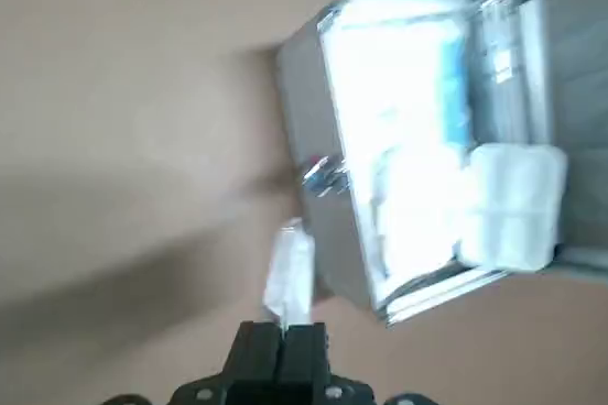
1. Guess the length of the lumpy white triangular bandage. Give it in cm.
11.1
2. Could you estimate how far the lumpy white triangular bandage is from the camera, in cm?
38.5
